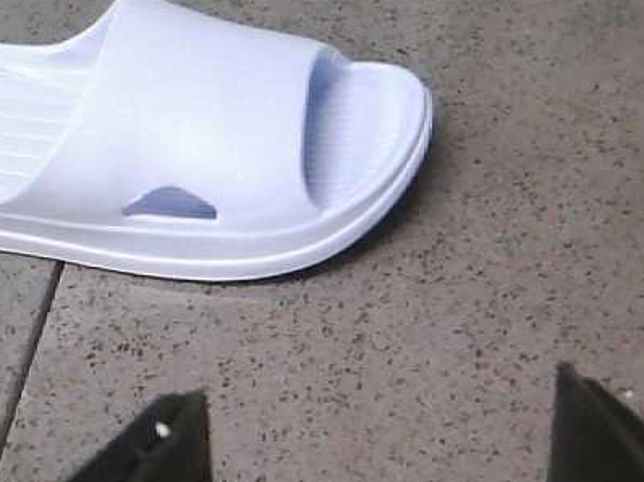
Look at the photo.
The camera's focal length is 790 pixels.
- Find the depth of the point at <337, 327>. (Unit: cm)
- 28.0cm.
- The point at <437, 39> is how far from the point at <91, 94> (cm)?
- 17.3cm.
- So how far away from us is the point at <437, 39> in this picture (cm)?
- 37.3cm.
